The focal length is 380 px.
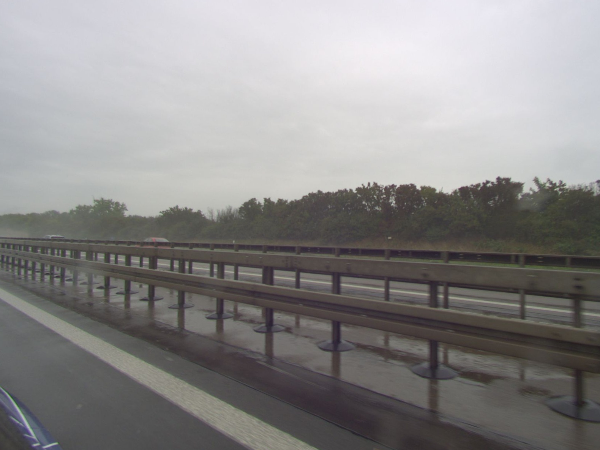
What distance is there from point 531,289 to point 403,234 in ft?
95.5

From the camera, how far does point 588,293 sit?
2.82 metres

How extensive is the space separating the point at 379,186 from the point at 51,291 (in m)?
28.4

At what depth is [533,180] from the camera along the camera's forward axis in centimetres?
2864

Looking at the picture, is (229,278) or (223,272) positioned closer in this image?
(229,278)

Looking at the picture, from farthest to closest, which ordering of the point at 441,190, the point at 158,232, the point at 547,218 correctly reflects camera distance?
the point at 158,232
the point at 441,190
the point at 547,218

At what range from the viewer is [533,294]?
10.3 ft

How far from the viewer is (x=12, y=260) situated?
1889cm

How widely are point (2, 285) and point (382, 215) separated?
28489 mm

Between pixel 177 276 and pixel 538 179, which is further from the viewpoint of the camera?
pixel 538 179

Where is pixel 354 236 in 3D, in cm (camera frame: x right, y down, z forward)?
(511, 101, 3475)

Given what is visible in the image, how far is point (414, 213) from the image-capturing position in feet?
107

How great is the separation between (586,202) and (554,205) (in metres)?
2.25

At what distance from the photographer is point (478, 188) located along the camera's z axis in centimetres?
3056

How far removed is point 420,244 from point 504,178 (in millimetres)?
8131

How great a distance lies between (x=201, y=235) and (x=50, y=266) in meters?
40.4

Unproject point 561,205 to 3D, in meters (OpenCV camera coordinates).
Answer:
(18.25, -1.32, 25.46)

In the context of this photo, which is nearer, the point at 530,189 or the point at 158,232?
the point at 530,189

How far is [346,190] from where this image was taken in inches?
1513

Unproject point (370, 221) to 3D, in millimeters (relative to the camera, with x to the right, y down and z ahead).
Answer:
(6456, -334, 34171)

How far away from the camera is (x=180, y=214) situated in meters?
59.6

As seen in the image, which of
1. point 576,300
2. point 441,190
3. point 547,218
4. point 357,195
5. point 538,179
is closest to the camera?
point 576,300

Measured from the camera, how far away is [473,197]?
96.4ft
